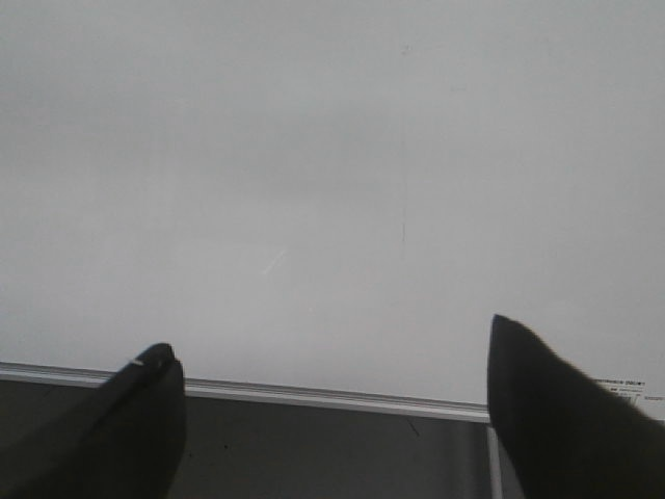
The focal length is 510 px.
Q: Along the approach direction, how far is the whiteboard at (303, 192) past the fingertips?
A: 0.225 m
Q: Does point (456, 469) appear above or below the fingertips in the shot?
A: below
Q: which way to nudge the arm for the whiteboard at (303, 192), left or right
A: left
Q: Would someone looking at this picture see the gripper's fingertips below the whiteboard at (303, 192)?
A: yes
